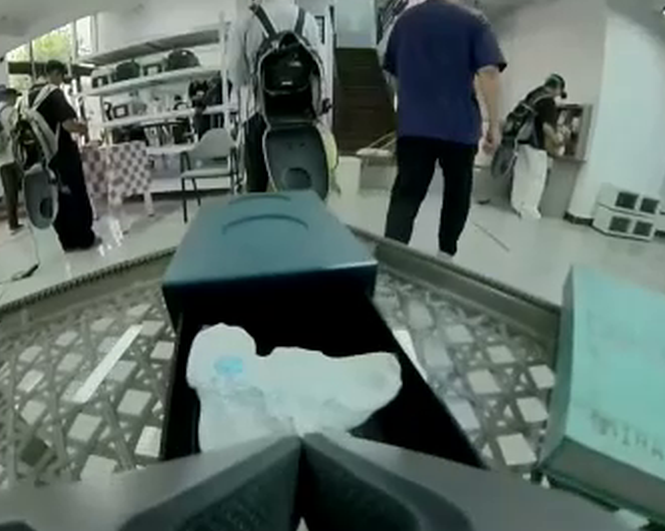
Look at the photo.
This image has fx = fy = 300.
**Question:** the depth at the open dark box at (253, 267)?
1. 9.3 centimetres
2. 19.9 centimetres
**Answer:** 2. 19.9 centimetres

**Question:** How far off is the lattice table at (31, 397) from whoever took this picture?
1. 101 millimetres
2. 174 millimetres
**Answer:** 2. 174 millimetres

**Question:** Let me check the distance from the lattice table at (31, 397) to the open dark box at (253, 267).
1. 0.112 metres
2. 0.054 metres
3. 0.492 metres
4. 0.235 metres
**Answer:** 4. 0.235 metres

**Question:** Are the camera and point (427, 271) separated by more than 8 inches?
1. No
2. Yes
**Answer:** 2. Yes

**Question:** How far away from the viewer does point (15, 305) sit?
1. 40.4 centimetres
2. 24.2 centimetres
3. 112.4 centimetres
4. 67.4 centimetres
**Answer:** 2. 24.2 centimetres

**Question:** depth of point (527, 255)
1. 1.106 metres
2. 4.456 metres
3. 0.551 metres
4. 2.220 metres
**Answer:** 4. 2.220 metres

